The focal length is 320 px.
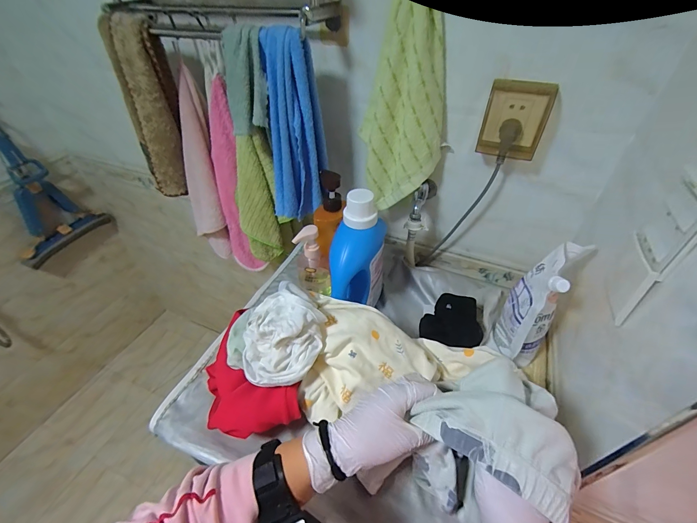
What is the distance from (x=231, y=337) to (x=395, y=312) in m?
0.338

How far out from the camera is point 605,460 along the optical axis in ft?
1.171

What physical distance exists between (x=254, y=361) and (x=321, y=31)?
0.606 m

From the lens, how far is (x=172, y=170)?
804 millimetres

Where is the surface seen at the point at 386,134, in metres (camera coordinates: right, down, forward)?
(0.074, -0.248, 0.622)

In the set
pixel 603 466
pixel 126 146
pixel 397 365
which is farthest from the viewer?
pixel 126 146

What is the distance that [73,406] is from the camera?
58.27 inches

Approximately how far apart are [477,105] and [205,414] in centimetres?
72.0

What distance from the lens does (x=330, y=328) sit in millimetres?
510

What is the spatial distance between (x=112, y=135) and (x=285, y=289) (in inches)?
43.65

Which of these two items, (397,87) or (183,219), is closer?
(397,87)

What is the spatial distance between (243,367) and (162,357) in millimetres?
1454

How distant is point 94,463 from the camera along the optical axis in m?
1.297

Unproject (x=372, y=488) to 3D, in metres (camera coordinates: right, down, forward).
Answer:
(0.032, 0.301, 0.423)

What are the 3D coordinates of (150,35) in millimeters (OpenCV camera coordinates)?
(-395, -450, 636)

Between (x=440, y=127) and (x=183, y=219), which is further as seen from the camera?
(x=183, y=219)

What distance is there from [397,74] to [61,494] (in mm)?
1809

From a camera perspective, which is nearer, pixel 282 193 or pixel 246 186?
pixel 282 193

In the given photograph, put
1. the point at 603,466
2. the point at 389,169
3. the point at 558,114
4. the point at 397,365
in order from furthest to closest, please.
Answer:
the point at 389,169, the point at 558,114, the point at 397,365, the point at 603,466

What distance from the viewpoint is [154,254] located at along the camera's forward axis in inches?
59.54

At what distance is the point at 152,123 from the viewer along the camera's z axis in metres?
0.722

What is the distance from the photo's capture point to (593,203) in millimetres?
592

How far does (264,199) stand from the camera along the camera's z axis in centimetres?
76.8
